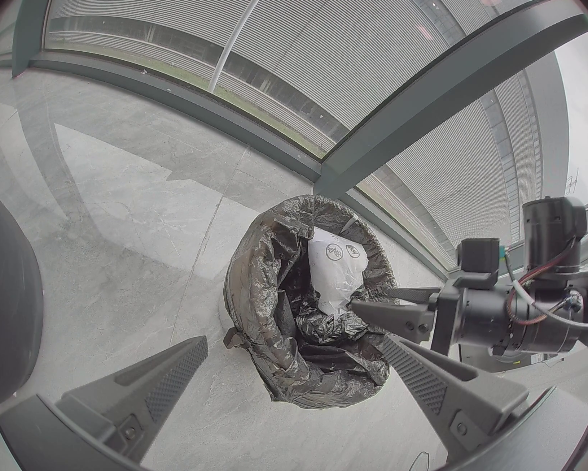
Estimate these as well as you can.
Of the spot at pixel column 255, row 254 and the spot at pixel column 419, row 202, the more remote from the camera is the spot at pixel column 419, row 202.
The distance from the spot at pixel column 151, row 189 to the spot at pixel column 286, row 83 is 459 mm.
The actual distance between the spot at pixel column 157, row 322 and the spot at pixel column 255, row 254 is close to 270 mm.
From where the picture was taken, the spot at pixel column 157, row 322 is about 259 mm away.
Out of the spot at pixel column 344, row 241 and the spot at pixel column 286, row 83, closest to the camera is the spot at pixel column 344, row 241.
